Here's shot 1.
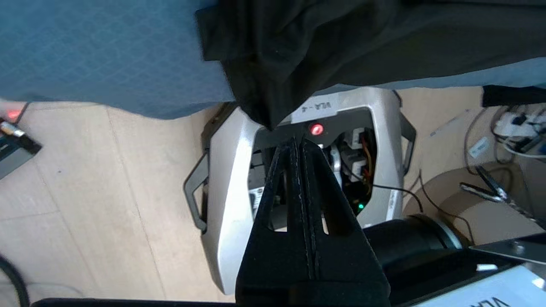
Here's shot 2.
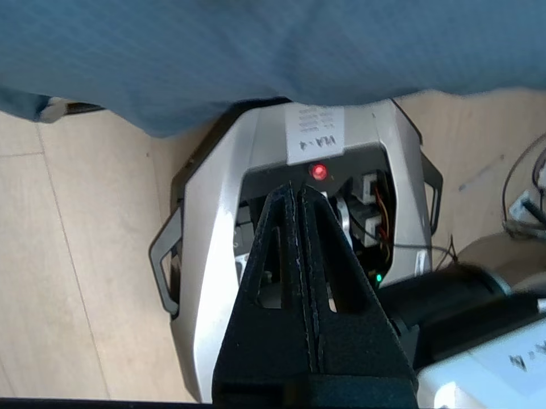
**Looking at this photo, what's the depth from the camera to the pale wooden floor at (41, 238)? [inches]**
29.4

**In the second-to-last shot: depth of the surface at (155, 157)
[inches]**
30.8

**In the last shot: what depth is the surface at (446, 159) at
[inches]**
41.3

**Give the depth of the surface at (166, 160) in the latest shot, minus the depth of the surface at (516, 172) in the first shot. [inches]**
-21.6

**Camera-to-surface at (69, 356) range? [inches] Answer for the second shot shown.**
34.5

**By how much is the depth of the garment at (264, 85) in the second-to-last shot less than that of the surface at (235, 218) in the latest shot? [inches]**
16.2

